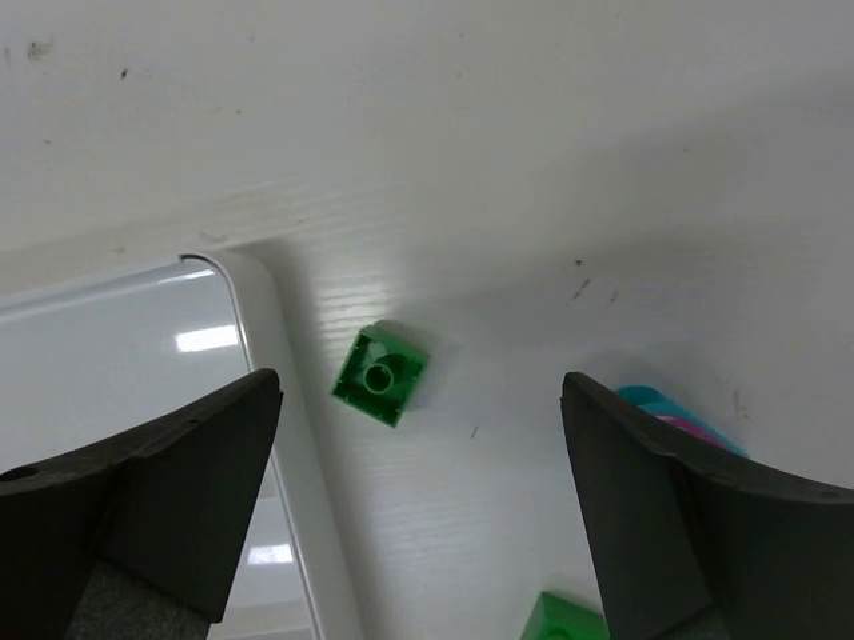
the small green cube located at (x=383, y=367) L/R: left
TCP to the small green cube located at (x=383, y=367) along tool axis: 2.0 in
